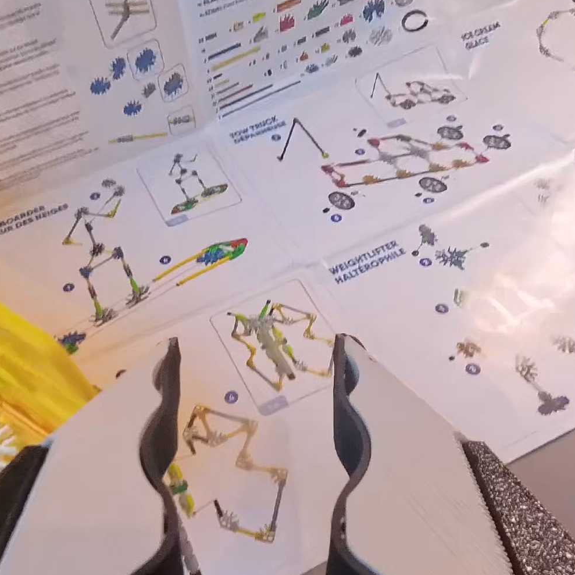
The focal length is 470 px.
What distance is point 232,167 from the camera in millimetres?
339

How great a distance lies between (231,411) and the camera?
0.719 ft

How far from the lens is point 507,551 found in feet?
0.218

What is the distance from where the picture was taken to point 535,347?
0.771 ft

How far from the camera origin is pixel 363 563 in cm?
6.3

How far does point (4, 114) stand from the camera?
0.286 metres

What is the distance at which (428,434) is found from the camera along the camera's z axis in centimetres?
9.4

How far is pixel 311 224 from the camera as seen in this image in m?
0.301

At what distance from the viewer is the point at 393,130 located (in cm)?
35.6
